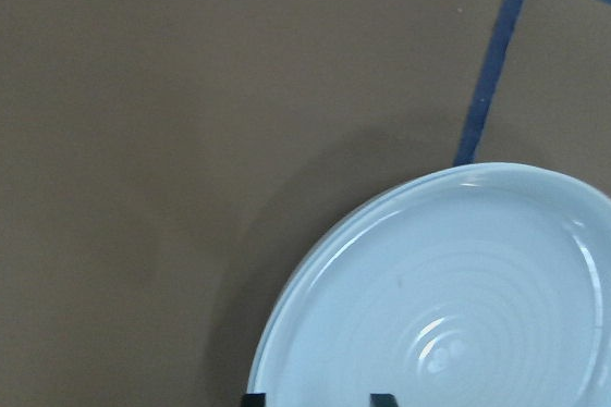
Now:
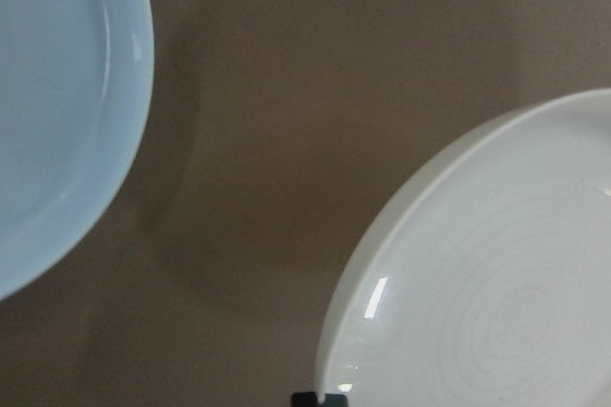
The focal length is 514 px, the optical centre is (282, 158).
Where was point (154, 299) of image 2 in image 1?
out of view
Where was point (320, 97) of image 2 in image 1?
out of view
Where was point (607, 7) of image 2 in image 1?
out of view
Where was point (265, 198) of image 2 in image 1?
out of view
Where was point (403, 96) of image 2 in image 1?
out of view
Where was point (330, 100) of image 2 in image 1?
out of view
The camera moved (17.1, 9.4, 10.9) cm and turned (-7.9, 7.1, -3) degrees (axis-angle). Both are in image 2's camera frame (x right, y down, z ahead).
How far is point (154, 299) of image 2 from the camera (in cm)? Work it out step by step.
Match in image 1: out of view, so can't triangulate
Estimated depth ≈ 21.0 cm
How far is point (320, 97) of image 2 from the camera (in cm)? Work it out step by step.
Match in image 1: out of view, so can't triangulate
Estimated depth ≈ 20.7 cm
